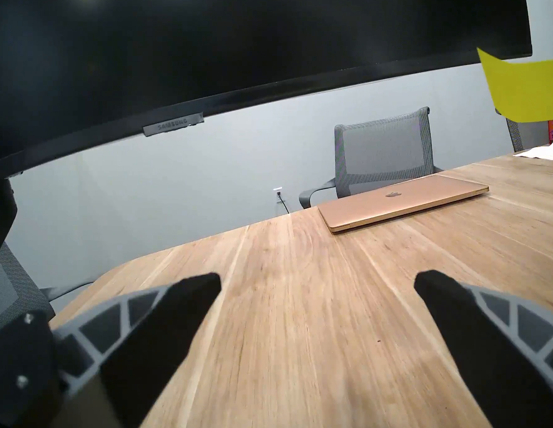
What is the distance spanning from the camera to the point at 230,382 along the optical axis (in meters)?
0.25

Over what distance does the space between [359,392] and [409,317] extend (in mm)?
90

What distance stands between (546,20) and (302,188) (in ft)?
9.61

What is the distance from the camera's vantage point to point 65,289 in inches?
33.46

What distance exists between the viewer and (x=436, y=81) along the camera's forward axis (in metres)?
2.31

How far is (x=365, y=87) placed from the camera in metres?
2.34

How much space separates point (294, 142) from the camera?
2449mm

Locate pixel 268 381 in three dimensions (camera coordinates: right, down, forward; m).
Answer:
(-0.008, 0.134, 0.238)

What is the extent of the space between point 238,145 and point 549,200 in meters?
2.25

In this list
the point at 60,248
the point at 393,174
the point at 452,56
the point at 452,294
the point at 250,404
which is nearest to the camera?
the point at 452,294

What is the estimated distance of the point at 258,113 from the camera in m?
2.40

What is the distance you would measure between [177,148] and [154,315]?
2536mm

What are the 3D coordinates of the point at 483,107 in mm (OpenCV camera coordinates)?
(1831, -953, 2346)

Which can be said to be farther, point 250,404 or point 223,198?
point 223,198

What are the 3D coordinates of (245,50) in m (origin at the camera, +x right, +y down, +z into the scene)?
(-0.027, -0.131, 0.235)

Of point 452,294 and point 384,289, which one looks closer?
point 452,294

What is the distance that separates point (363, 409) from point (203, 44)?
0.29 meters

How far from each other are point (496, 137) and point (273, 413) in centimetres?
308.8

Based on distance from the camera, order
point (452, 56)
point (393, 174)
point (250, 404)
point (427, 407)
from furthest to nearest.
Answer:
point (393, 174), point (452, 56), point (250, 404), point (427, 407)

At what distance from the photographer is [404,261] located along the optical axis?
0.36 metres

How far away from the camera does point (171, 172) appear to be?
2.48 meters

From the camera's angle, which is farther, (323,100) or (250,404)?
(323,100)

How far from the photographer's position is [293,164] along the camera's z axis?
2.48 metres
